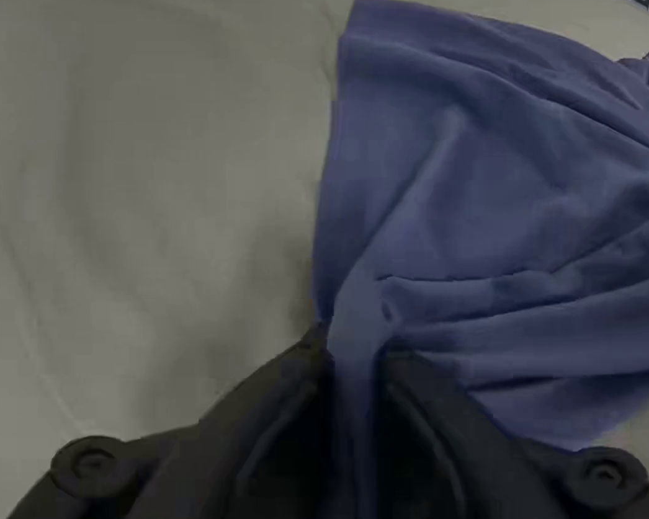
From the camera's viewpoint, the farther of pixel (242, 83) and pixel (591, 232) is pixel (242, 83).
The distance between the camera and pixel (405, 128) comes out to 173 mm.
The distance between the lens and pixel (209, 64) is 204 mm.
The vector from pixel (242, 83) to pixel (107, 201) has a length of 108 mm.
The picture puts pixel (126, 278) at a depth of 137 mm.
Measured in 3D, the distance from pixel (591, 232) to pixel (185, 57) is 279 mm.
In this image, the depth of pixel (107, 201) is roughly 151 mm.
